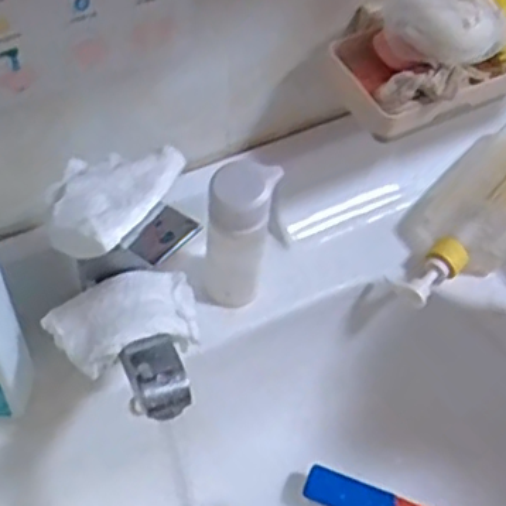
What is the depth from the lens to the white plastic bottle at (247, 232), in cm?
60.2
